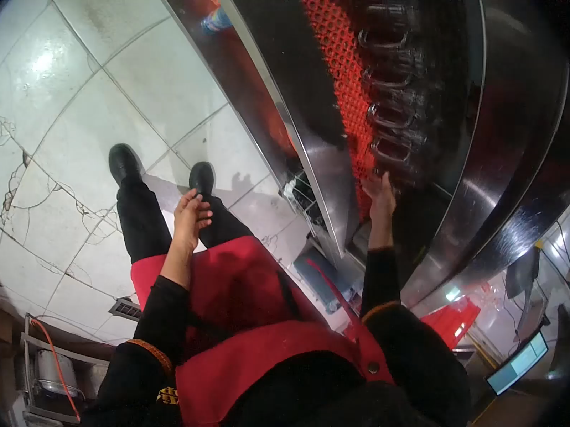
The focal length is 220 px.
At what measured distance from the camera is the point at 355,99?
1.331 feet

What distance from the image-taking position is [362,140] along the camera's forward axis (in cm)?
49.4

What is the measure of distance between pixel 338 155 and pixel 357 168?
0.313 ft

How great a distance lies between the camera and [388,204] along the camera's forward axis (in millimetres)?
457

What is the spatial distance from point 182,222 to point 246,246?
15.9 cm

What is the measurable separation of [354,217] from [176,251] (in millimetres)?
546

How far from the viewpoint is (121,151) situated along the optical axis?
0.545m

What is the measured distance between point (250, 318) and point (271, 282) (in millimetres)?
96

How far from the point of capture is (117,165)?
0.552 meters

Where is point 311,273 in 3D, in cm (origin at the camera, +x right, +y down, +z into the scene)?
(22.3, 48.9, 175.5)

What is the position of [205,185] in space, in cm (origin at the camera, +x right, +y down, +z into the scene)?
(-31.2, -10.9, 82.2)

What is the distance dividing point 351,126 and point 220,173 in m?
0.583

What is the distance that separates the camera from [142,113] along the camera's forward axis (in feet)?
1.799

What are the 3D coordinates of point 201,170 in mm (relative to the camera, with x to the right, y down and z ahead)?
(-320, -167, 789)

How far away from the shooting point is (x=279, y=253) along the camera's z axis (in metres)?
1.451

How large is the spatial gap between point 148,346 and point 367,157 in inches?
24.13

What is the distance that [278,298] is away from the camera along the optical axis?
1.503ft

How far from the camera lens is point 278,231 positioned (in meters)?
1.329
